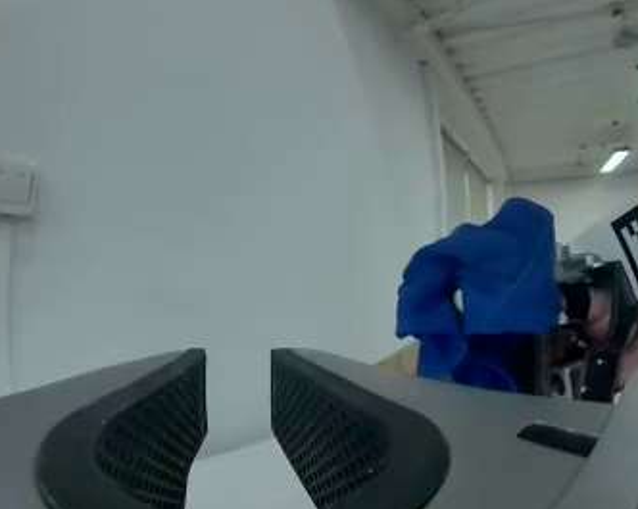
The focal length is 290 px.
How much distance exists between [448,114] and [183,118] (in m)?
2.621

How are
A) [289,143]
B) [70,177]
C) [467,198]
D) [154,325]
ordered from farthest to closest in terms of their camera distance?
[467,198]
[289,143]
[154,325]
[70,177]

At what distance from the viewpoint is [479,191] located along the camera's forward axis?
157.40 inches

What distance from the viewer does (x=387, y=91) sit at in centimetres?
128.3

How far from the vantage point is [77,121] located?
1.155 feet

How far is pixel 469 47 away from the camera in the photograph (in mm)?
1811

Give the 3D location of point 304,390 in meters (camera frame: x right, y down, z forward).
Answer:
(-0.003, 0.047, 0.100)

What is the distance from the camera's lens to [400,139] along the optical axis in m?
1.375

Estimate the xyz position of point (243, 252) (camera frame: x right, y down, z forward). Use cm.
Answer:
(-17.3, -0.2, 66.0)

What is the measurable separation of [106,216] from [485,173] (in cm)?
480.5

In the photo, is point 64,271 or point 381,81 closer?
point 64,271

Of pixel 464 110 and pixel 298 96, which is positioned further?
pixel 464 110

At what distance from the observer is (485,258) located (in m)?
0.200

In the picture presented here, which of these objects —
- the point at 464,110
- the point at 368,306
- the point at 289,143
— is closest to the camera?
the point at 289,143

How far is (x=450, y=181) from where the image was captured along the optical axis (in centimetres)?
278.9

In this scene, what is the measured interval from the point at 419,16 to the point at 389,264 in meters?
1.494

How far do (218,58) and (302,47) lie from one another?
0.366 meters

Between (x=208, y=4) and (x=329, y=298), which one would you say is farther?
(x=329, y=298)

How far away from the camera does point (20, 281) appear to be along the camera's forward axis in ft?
1.012

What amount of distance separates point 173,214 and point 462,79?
2603mm

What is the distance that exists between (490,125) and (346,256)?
123.30 inches

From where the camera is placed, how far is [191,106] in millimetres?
525

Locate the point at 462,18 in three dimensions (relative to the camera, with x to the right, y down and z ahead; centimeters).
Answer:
(103.1, -144.2, 152.8)
